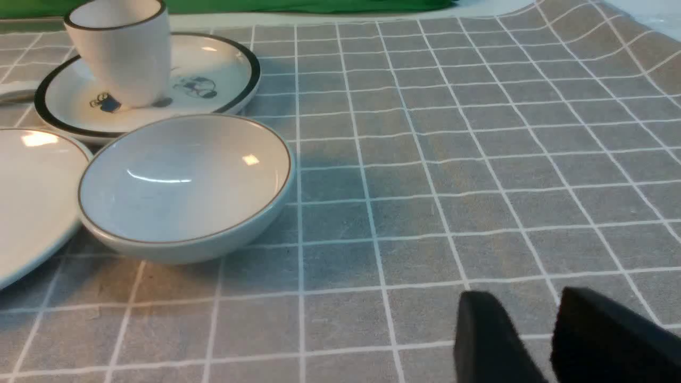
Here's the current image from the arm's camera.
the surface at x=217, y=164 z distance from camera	34.4 cm.
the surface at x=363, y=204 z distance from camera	32.0 cm.
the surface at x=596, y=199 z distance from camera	32.3 cm.
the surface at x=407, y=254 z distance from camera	28.8 cm.
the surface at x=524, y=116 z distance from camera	39.6 cm.
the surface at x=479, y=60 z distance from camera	46.8 cm.
